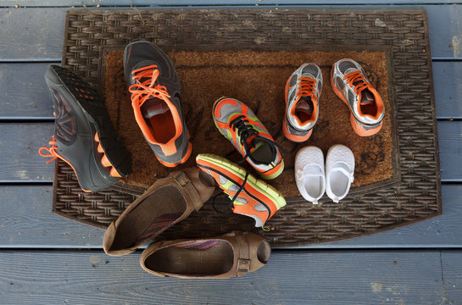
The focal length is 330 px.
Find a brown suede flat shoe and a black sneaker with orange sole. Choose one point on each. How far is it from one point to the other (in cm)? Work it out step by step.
Brown suede flat shoe: pixel (208, 257), depth ≈ 66.3 cm
Black sneaker with orange sole: pixel (84, 132), depth ≈ 64.3 cm
Difference in the image plane ≈ 34.5 cm
Depth difference = 66.3 - 64.3 = 2.0 cm
Distance = √(difference in the image plane² + depth difference²) = √(34.5² + 2.0²) = 34.6 cm
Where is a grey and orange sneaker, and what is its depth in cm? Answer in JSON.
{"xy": [156, 101], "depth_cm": 64.1}
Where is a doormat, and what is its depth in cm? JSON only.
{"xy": [281, 36], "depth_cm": 71.3}
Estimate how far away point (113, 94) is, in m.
0.701
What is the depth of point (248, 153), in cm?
61.1
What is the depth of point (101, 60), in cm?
70.8
